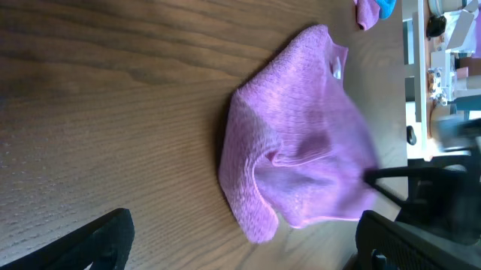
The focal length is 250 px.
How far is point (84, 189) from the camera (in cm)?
15.7
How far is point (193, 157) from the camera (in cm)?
21.6
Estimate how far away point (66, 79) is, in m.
0.15
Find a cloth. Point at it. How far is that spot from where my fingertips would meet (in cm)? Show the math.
Where the fingertips would meet: pixel (239, 221), depth ≈ 9.5 cm
Cloth: pixel (297, 151), depth ≈ 29.9 cm
Ahead = object depth - fingertip depth = 29.9 - 9.5 = 20.4 cm
Right of the fingertips ≈ 6.9 cm
Down from the fingertips ≈ -1.4 cm
Distance = √(ahead² + right² + down²) = √(20.4² + 6.9² + (-1.4)²) = 21.6 cm
